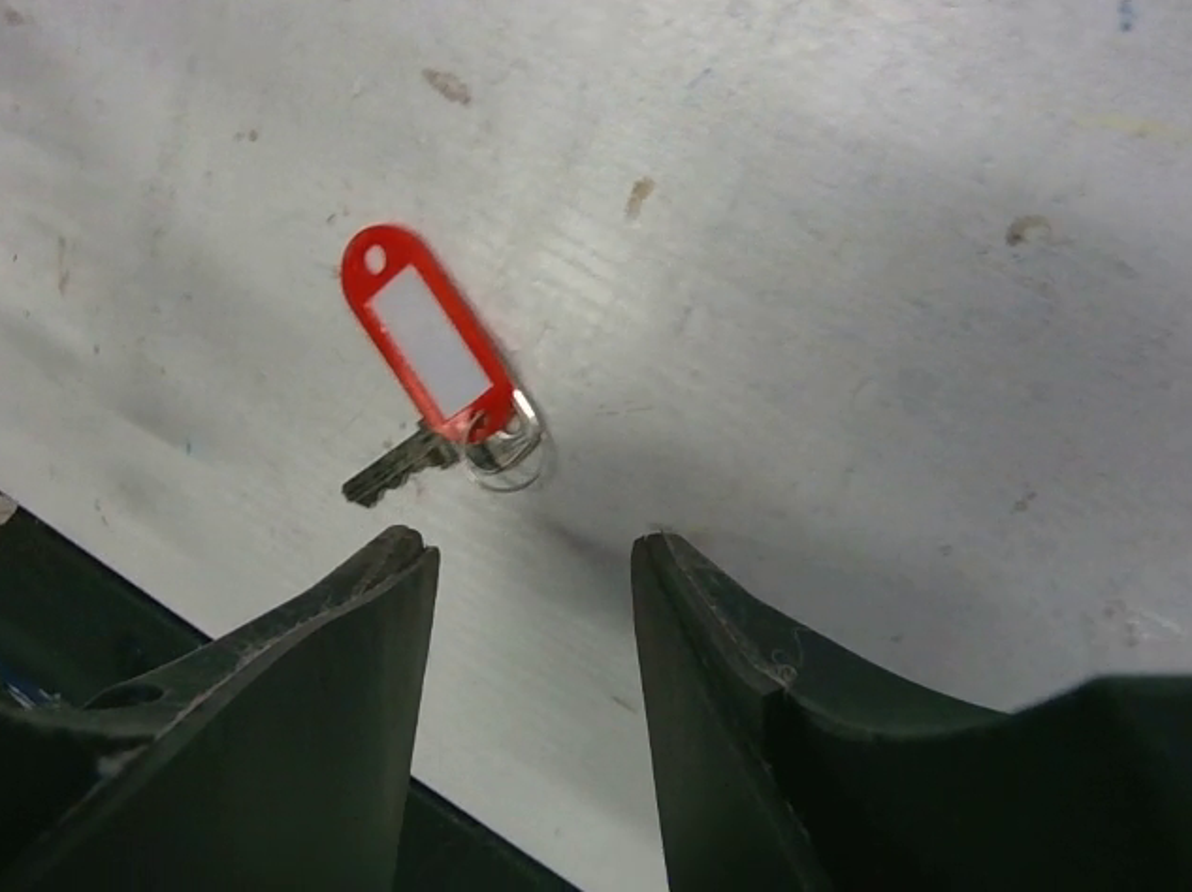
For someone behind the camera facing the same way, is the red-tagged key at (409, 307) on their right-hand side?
no

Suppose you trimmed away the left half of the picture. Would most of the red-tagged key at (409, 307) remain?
no

